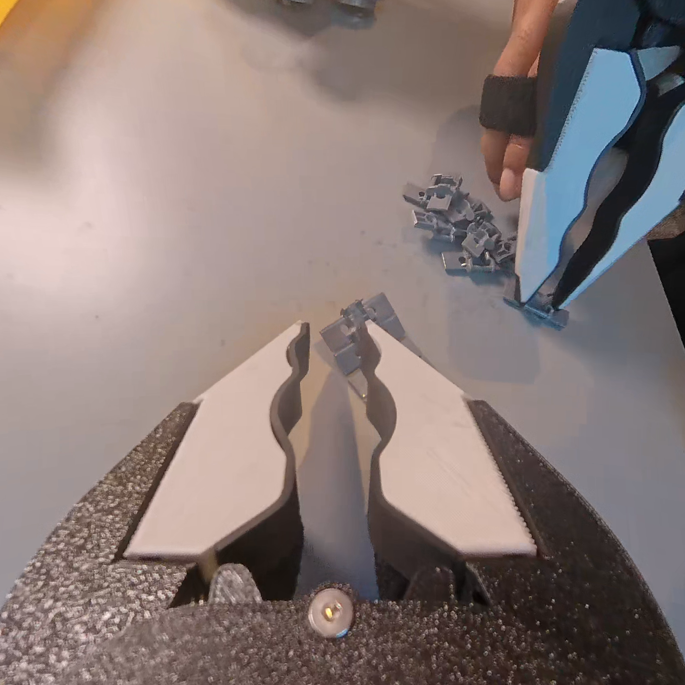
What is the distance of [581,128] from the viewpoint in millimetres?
157

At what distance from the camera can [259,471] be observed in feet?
0.248

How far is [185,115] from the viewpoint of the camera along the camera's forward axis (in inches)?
8.97

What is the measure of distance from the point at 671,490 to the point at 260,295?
0.218m

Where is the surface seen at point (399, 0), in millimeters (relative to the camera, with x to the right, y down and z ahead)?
(44, -262, 320)

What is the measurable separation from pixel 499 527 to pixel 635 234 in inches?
6.83

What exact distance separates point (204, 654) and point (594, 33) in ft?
0.666

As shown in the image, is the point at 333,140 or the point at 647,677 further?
the point at 333,140

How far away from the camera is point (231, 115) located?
23.4 centimetres

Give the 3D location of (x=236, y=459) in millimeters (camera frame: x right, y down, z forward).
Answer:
(-22, 25, 78)

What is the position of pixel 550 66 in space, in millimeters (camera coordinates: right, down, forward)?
(76, -99, 149)

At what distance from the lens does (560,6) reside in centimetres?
14.5

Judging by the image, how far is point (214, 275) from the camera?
18.8 cm

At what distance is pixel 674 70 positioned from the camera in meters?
0.166

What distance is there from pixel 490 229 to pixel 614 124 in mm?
71

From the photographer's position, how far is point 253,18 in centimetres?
27.6

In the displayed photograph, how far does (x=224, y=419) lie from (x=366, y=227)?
15.7 centimetres

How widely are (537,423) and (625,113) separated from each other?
0.131 metres

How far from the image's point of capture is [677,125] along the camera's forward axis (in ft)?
0.519

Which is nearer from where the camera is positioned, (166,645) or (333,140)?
(166,645)
